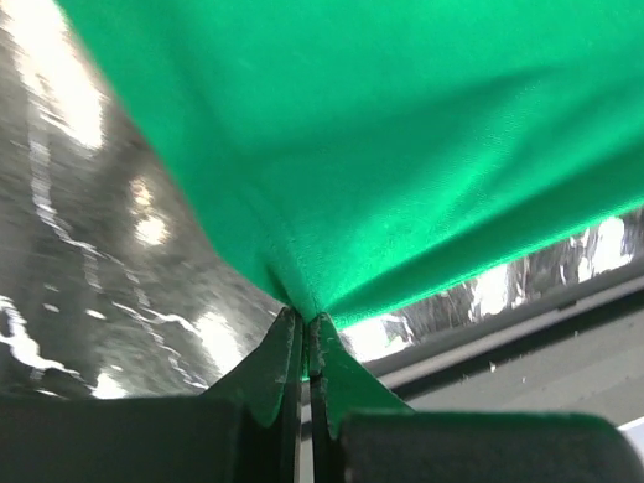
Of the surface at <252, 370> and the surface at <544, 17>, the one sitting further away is the surface at <544, 17>.
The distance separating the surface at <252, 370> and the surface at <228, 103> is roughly 0.085 m.
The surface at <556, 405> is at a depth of 0.302 m.
